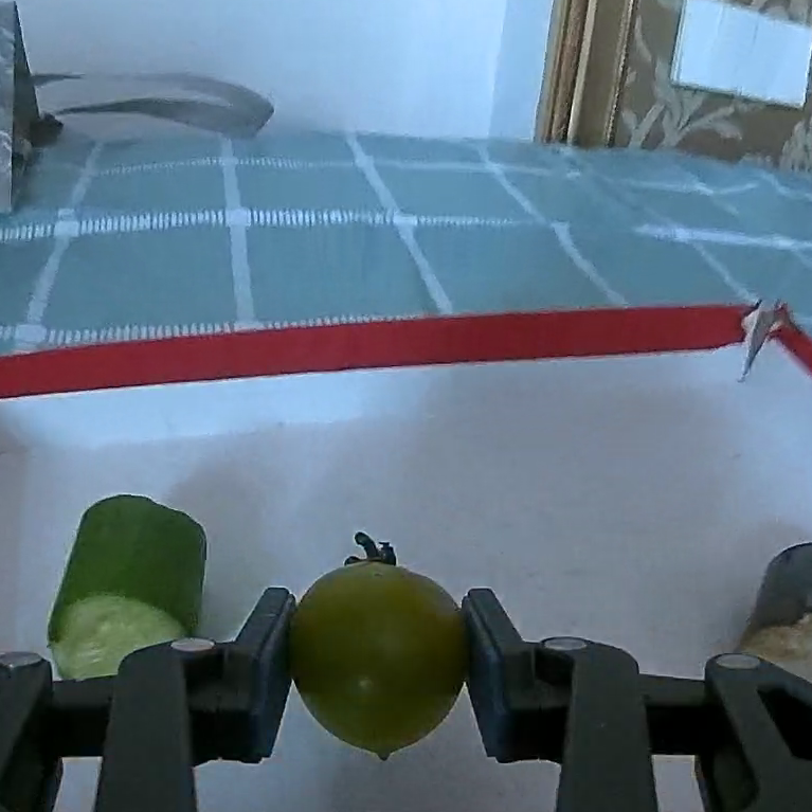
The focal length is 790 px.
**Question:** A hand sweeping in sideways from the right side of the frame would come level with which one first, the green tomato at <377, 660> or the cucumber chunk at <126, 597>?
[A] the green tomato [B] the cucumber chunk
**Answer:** A

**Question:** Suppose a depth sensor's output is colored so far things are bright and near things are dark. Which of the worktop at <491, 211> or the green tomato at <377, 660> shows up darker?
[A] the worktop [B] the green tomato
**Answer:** B

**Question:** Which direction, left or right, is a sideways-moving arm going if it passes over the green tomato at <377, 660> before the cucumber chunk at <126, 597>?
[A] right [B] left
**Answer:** B

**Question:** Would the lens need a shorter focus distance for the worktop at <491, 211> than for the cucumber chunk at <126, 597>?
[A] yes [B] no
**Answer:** B

